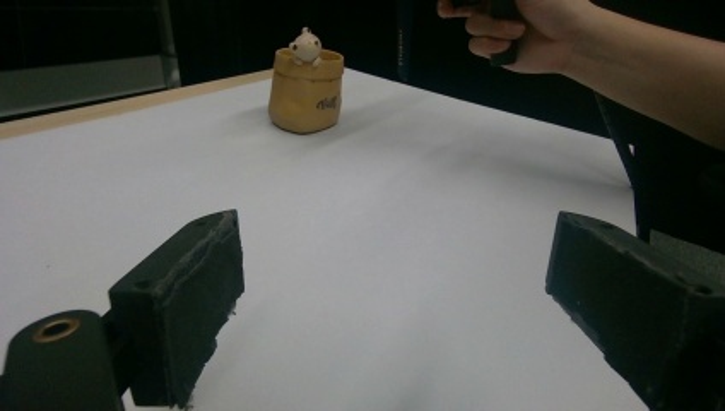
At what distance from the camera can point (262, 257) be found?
0.244 m

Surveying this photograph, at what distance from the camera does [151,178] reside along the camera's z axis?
304 mm

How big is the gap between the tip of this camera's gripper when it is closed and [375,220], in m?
0.182

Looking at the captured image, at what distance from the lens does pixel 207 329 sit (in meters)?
0.076

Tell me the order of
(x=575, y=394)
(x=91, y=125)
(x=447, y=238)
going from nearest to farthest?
(x=575, y=394)
(x=447, y=238)
(x=91, y=125)

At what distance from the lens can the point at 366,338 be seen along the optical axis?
202mm

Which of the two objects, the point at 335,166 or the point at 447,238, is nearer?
the point at 447,238

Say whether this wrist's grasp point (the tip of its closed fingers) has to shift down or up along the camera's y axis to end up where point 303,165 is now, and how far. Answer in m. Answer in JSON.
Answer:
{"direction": "up", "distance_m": 0.046}

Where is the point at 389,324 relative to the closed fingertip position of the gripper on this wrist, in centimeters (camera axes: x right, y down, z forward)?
(0.5, 6.0, 9.8)

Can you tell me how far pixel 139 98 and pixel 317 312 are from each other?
0.458 meters

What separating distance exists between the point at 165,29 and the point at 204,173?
5.466 feet

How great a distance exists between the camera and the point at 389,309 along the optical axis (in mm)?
221

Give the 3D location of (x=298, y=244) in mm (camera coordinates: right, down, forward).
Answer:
(-45, 27, 259)

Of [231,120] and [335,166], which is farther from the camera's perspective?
[231,120]

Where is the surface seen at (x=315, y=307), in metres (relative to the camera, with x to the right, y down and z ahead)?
(-0.027, 0.059, 0.216)

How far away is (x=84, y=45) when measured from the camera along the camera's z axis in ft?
4.738

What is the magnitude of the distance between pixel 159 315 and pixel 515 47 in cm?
37.4

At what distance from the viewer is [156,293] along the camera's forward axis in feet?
0.196

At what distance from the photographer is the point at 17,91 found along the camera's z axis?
4.401 feet

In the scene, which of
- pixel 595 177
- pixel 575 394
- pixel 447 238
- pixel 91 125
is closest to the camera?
pixel 575 394

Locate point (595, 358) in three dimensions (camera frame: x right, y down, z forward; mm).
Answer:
(132, 87, 208)

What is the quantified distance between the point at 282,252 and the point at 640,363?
0.209 meters

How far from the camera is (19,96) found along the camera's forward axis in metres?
1.350

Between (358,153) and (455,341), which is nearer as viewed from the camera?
(455,341)

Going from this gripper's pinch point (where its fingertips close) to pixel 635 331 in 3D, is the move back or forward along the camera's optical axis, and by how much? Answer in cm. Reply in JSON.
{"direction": "back", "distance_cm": 4.0}

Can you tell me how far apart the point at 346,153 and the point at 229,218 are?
12.03 inches

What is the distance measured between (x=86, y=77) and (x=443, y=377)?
6.099ft
